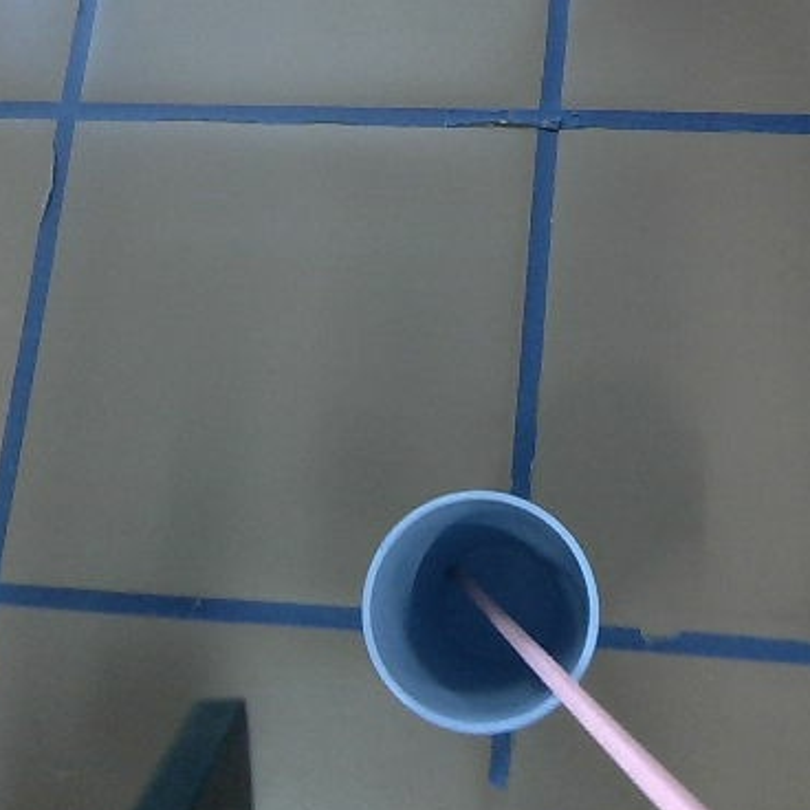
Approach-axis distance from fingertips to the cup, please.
9.7 inches
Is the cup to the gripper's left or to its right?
left
